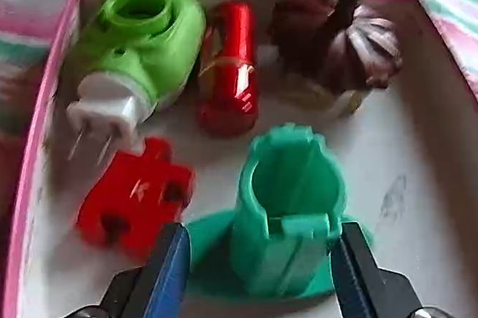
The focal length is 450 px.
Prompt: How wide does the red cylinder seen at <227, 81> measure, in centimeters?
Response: 2.3 cm

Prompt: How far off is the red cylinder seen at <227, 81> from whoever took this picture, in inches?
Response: 7.1 in

